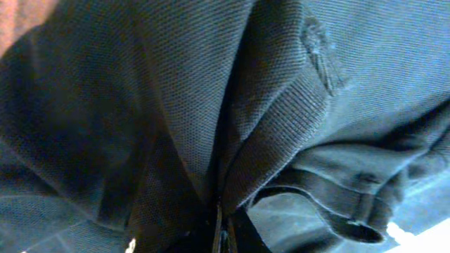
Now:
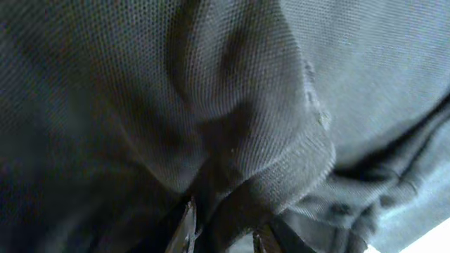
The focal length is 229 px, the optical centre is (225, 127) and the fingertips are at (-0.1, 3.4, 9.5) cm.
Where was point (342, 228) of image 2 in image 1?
[367, 194]
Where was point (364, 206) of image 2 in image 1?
[391, 175]
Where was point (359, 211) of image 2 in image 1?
[386, 179]
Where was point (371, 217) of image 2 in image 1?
[397, 185]
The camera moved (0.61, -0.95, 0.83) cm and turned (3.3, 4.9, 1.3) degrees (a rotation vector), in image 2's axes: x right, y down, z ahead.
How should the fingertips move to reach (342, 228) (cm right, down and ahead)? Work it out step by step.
Match in image 1: (367, 194)
Lens distortion: small
With the camera's turn undone = (367, 194) rotated by (-3.3, -4.9, -1.3) degrees = (345, 202)
Shift in y = 202 - 228 = -26 px
Pixels from centre = 202 - 127 = 75 px
Depth = (focal length · move down - pixels from centre · move ahead) / shift = (229 · (-0.95) - 75 · 0.83) / (-26) = (-217.55 - 62.25) / (-26) = -279.8 / (-26) = 10.8 cm
Right of the camera = (x - centre x) · depth / focal length = (342 - 225) · 10.8 / 229 = 5.5 cm
Down from the camera = (y - centre y) · depth / focal length = (228 - 127) · 10.8 / 229 = 4.8 cm
From the fingertips = (right, down, depth) - fingertips = (5.5, 4.8, 10.8) - (-0.1, 3.4, 9.5) = (5.6, 1.4, 1.3) cm
Between the fingers? no
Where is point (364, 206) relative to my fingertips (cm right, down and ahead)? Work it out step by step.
Match in image 1: (391, 175)
Lens distortion: small
With the camera's turn undone = (391, 175) rotated by (-3.3, -4.9, -1.3) degrees = (366, 182)
Shift in y = 182 - 206 = -24 px
Pixels from centre = 182 - 127 = 55 px
Depth = (focal length · move down - pixels from centre · move ahead) / shift = (229 · (-0.95) - 55 · 0.83) / (-24) = (-217.55 - 45.65) / (-24) = -263.2 / (-24) = 11.0 cm
Right of the camera = (x - centre x) · depth / focal length = (364 - 225) · 11.0 / 229 = 6.7 cm
Down from the camera = (y - centre y) · depth / focal length = (206 - 127) · 11.0 / 229 = 3.8 cm
From the fingertips = (right, down, depth) - fingertips = (6.7, 3.8, 11.0) - (-0.1, 3.4, 9.5) = (6.8, 0.4, 1.5) cm
Between the fingers? no
